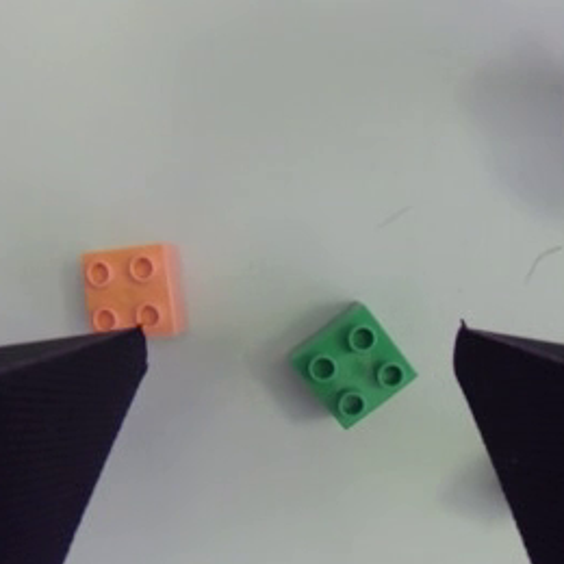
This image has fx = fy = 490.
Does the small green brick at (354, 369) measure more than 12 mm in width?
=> Yes
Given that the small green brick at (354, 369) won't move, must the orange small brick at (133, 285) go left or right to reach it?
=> Right
